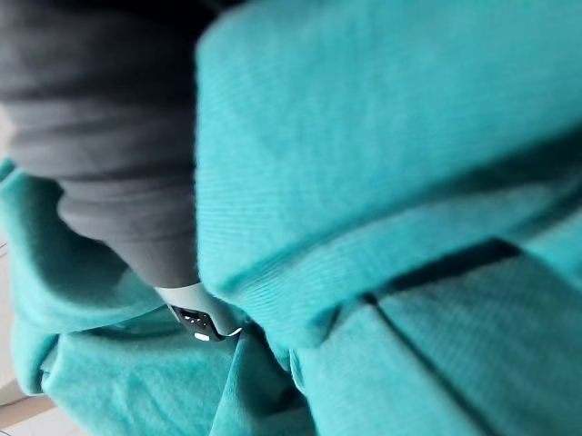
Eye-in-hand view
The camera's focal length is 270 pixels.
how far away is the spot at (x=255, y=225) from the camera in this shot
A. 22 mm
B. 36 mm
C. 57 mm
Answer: C. 57 mm
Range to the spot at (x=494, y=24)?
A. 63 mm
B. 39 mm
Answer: B. 39 mm
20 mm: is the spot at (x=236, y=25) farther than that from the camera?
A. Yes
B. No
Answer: A. Yes
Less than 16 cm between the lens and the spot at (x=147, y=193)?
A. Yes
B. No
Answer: A. Yes
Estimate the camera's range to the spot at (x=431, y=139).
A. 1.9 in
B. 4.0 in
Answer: A. 1.9 in
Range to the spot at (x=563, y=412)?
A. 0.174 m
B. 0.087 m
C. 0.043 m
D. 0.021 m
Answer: C. 0.043 m
